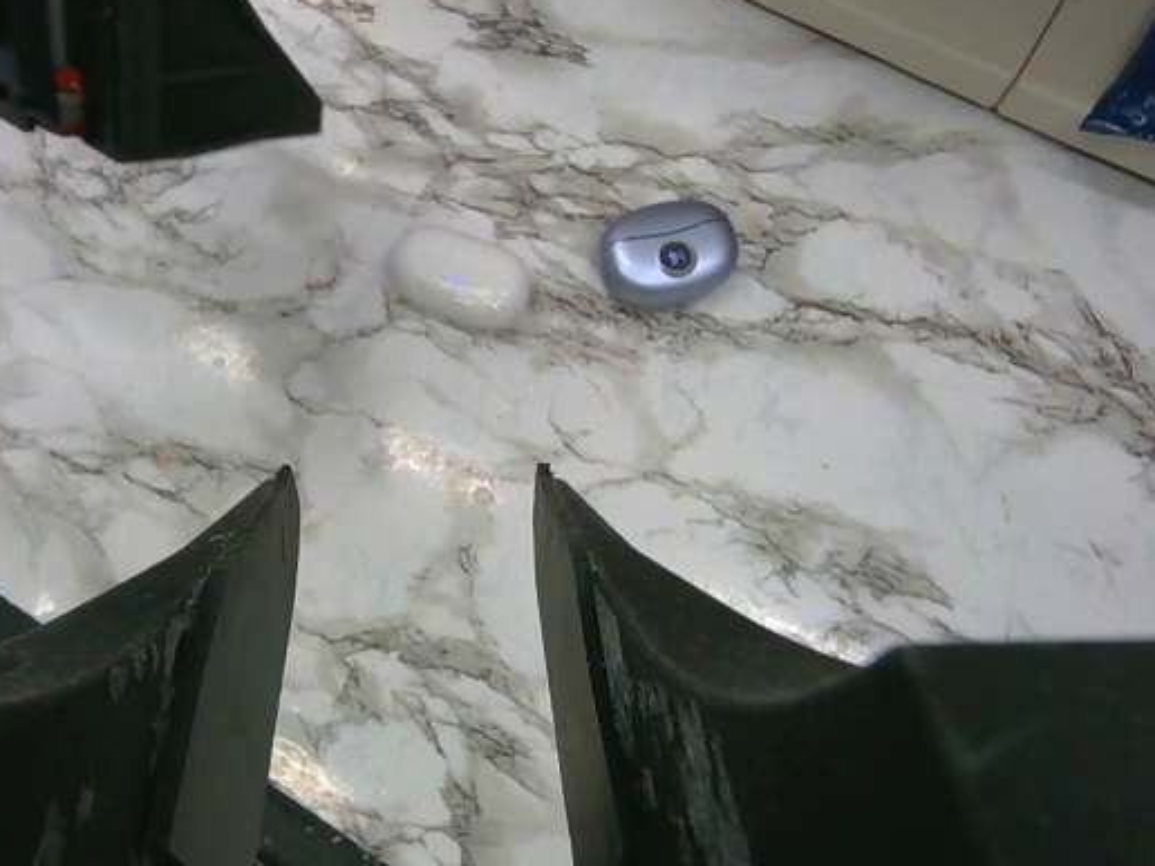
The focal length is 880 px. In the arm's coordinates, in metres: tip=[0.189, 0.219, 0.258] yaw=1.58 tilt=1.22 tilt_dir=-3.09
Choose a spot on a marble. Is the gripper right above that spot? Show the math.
Marble: pixel (52, 350)
Going straight down, the gripper lands at: (501, 625)
Gap right in the image ~ -0.222 m
Gap up in the image ~ 0.137 m
Image right, in the arm's axes = (cos(yaw), sin(yaw)) = (cos(1.58), sin(1.58)) = (-0.009, 1.000)
Image up, in the arm's axes = (-sin(yaw), cos(yaw)) = (-1.000, -0.009)
Move = gap right * image right + gap up * image up = -0.222 * (-0.009, 1.000) + 0.137 * (-1.000, -0.009) = (-0.135, -0.223) m
New position = tip + move = (0.189, 0.219) + (-0.135, -0.223) = (0.054, -0.004) m
Distance to move = sqrt((-0.135)**2 + (-0.223)**2) = 0.261 m
Lined up (within 0.02 m)? 0.261 >= 0.02, so no
